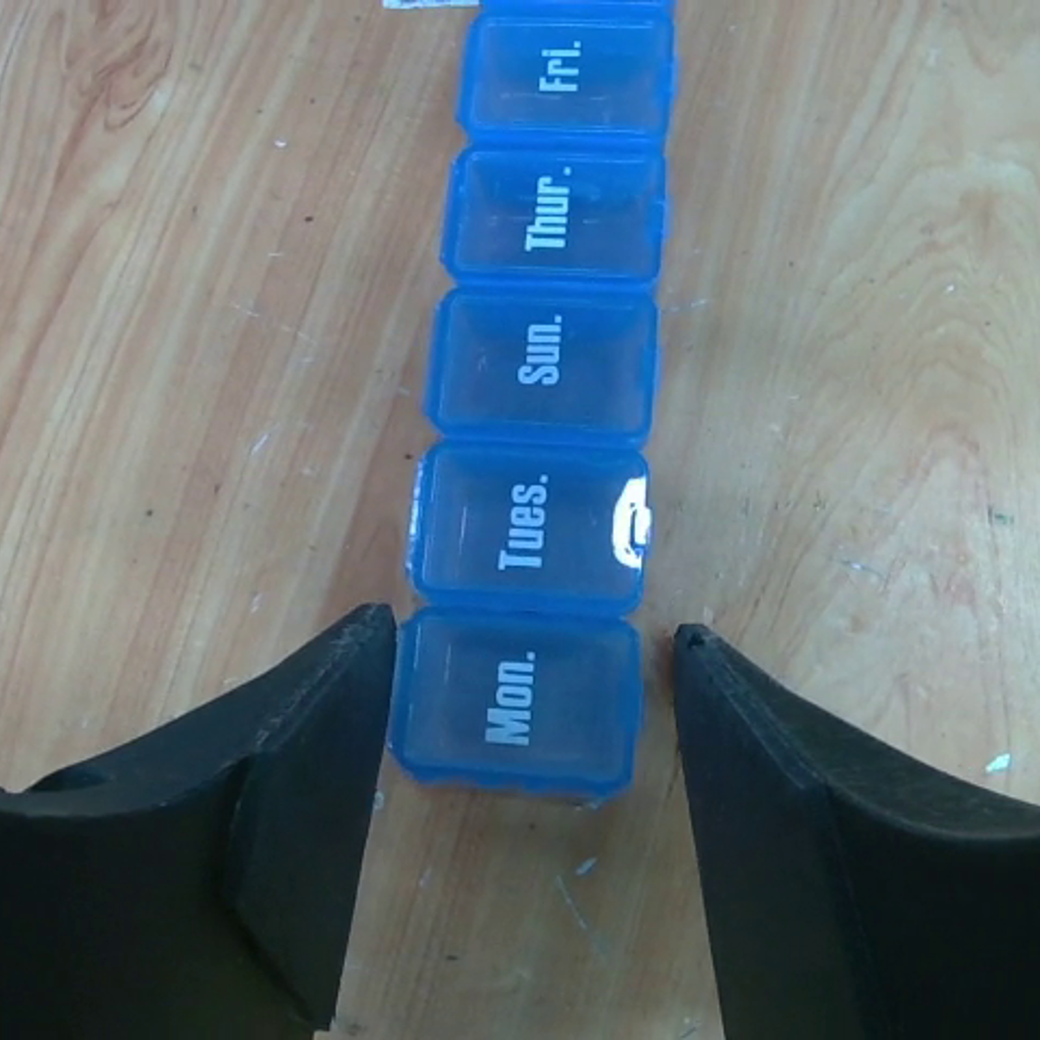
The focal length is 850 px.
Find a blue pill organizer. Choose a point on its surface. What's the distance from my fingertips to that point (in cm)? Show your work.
Where the fingertips would meet: pixel (531, 633), depth: about 14.9 cm
Blue pill organizer: pixel (518, 525), depth: about 13.7 cm
Ahead = object depth - fingertip depth = 13.7 - 14.9 = -1.2 cm
Right of the fingertips: about -0.2 cm
Down from the fingertips: about -1.9 cm
Total distance = sqrt(ahead^2 + right^2 + down^2) = sqrt((-1.2)^2 + (-0.2)^2 + (-1.9)^2) = 2.3 cm
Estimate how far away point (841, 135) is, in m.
0.171
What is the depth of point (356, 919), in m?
0.152
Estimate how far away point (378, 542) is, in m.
0.166
